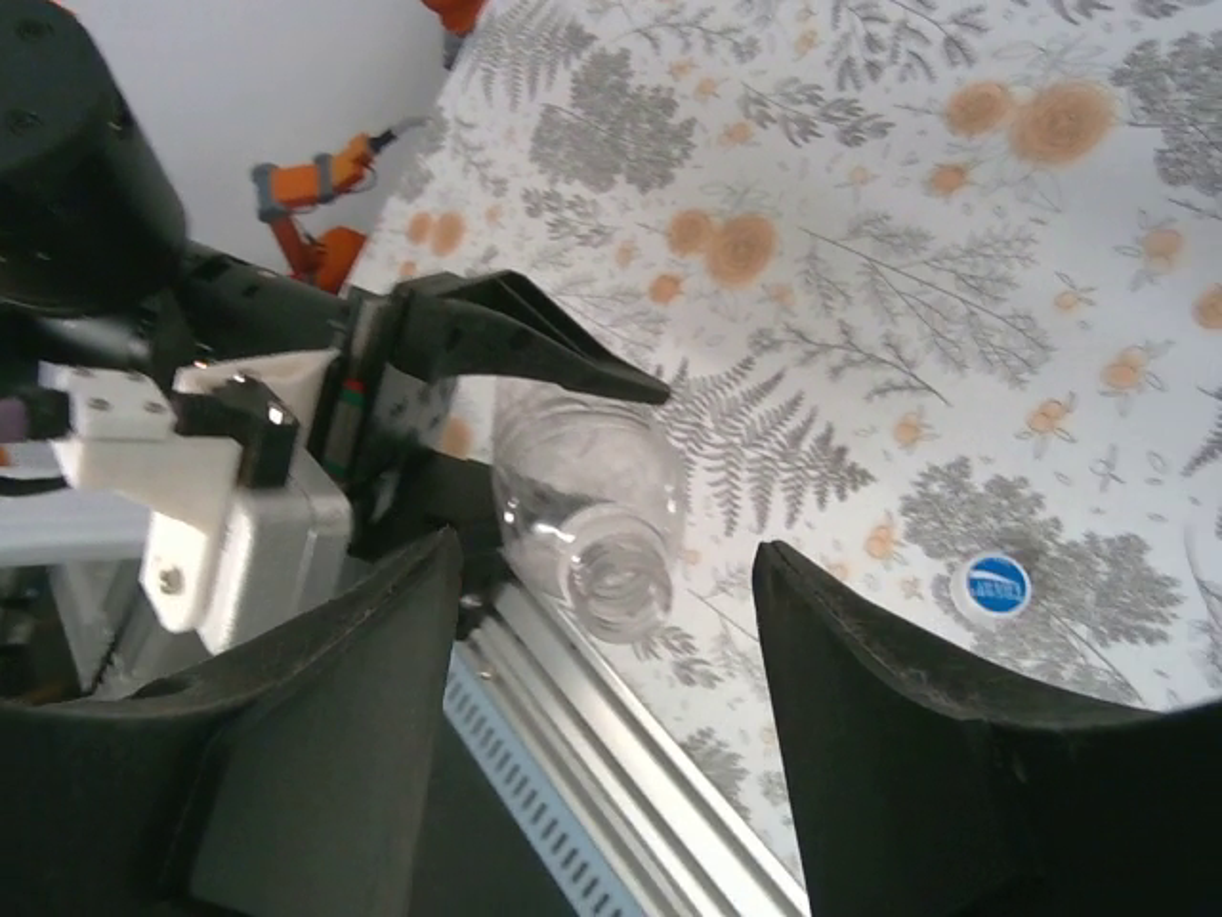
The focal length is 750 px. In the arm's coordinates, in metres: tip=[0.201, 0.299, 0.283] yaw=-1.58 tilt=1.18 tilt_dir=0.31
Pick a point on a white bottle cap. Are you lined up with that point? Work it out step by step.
White bottle cap: pixel (990, 587)
Going straight down, the gripper lands at: (945, 587)
Offset right in the picture ≈ 0.021 m
Offset up in the picture ≈ 0.000 m
Picture right, in the arm's axes = (cos(yaw), sin(yaw)) = (cos(-1.58), sin(-1.58)) = (-0.009, -1.000)
Picture up, in the arm's axes = (-sin(yaw), cos(yaw)) = (1.000, -0.009)
Move = offset right × picture right + offset up × picture up = 0.021 × (-0.009, -1.000) + 0.000 × (1.000, -0.009) = (0.000, -0.021) m
Goal = tip + move = (0.201, 0.299) + (0.000, -0.021) = (0.201, 0.278) m
Distance to move = √(0.000² + (-0.021)²) = 0.021 m
Lined up (within 0.02 m)? 0.021 ≥ 0.02, so no
